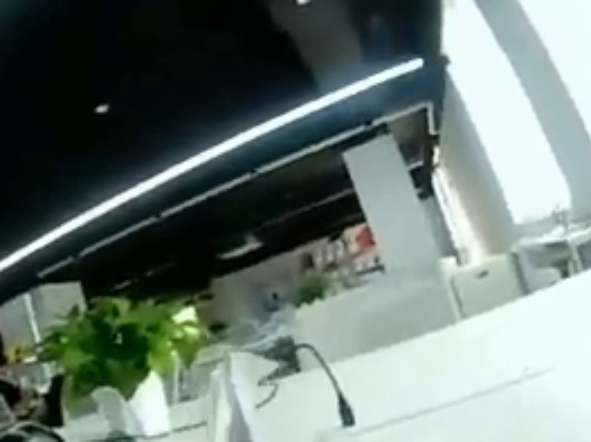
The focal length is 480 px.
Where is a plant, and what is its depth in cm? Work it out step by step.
Position in the image: (113, 342)
Endpoints: (98, 298), (141, 380)
Apparent span = sqrt((141 - 98)**2 + (380 - 298)**2) = 93 px
Actual span ~ 19.3 cm
Distance from the camera = focal length * actual span / apparent span = 480 * 19.3 / 93 = 99.6 cm
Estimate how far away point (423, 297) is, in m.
1.144
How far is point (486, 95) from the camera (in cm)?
305.7
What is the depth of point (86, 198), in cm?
438.5
